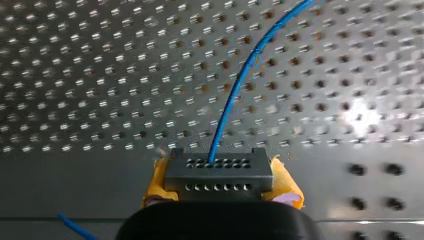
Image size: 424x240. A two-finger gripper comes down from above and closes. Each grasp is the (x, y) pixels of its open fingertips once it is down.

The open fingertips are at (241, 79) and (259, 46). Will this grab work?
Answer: No

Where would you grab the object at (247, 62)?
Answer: [[234, 54], [265, 72]]

